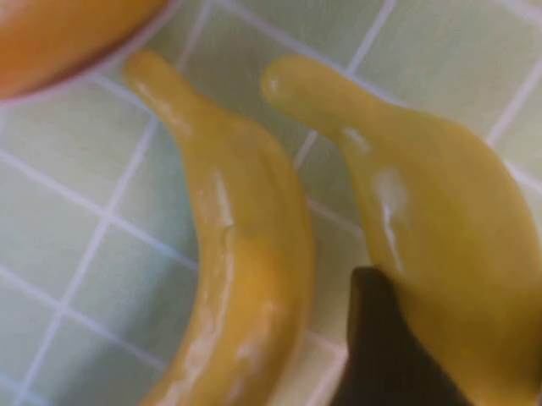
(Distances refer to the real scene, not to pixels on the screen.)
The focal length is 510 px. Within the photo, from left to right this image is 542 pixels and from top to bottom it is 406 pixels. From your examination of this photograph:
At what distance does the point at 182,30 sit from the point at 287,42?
3.8 cm

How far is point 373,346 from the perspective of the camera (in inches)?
3.23

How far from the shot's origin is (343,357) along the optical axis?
0.258 ft

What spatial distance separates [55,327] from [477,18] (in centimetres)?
20.0

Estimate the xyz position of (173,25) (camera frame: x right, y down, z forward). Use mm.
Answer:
(-34, -66, 182)

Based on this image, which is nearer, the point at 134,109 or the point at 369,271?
the point at 369,271

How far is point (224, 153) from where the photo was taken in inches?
6.05

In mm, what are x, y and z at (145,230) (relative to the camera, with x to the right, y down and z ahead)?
(-49, 7, 204)

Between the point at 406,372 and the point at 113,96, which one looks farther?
the point at 113,96

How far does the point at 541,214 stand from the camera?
17.8cm

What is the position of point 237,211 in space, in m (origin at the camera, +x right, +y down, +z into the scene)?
(-0.009, -0.001, 0.150)

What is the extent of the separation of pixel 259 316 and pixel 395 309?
0.058 metres

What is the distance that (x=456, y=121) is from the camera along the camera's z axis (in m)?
0.177

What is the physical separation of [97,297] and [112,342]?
20mm

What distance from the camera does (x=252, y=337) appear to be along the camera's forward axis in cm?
14.5

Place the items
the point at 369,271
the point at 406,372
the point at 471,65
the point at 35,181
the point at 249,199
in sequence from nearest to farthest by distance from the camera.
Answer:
the point at 406,372
the point at 369,271
the point at 249,199
the point at 471,65
the point at 35,181

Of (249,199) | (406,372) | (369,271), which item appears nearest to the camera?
(406,372)

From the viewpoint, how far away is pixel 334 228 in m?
0.186

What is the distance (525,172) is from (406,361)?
0.410ft

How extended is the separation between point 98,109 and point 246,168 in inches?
2.99

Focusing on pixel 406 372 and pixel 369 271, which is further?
pixel 369 271

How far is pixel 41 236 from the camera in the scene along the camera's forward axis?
0.689ft

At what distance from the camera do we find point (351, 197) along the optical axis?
18.2 cm
